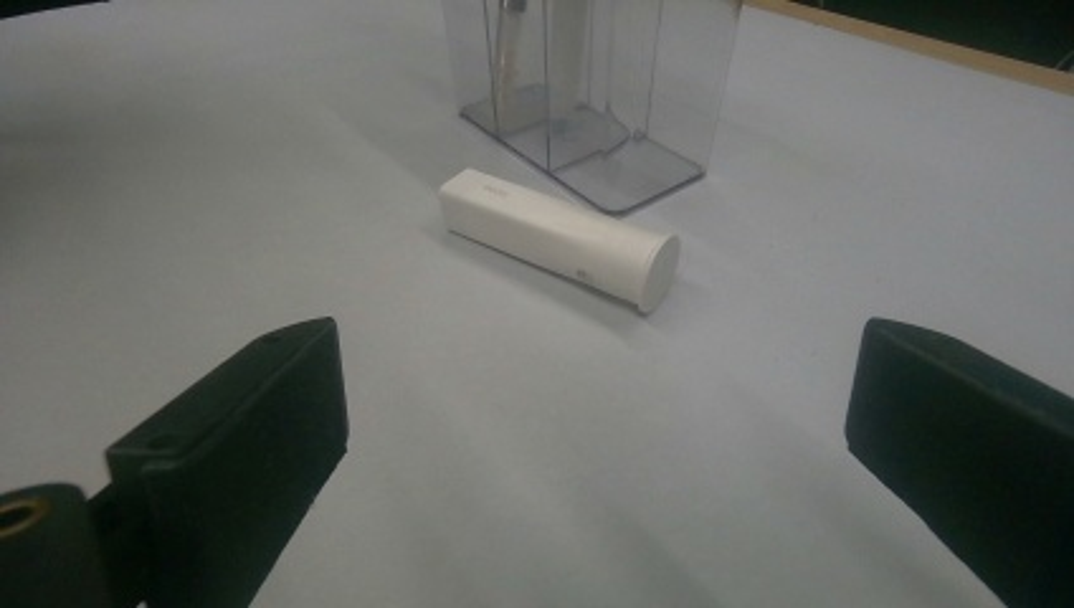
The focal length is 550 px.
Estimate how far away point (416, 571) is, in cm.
12.5
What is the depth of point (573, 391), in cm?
16.1
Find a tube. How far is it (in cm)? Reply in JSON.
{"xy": [558, 234], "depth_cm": 18.2}
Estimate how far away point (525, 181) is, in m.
0.244
